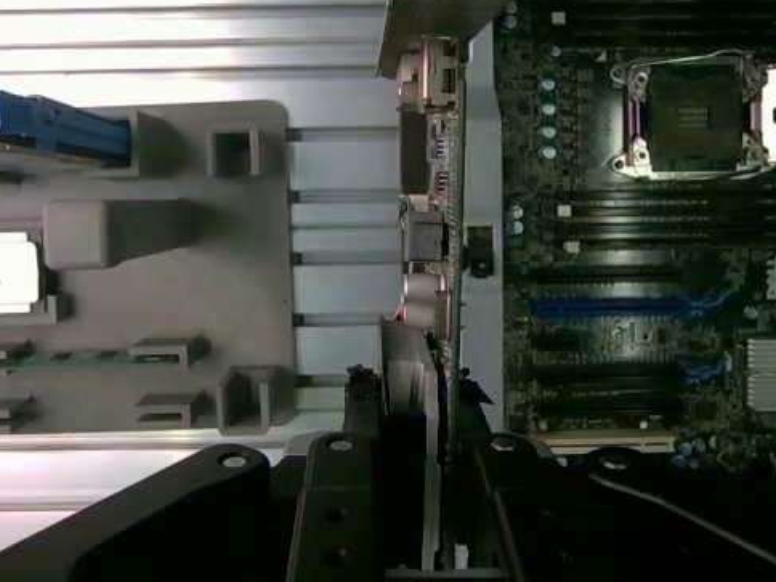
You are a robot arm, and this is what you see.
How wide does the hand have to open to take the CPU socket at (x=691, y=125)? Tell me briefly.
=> I'd put it at 8.2 cm.
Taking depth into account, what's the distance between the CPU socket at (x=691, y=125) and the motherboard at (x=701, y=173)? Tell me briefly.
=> 3.0 cm or so.
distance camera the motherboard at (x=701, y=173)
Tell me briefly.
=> The motherboard at (x=701, y=173) sits about 38.6 cm away.
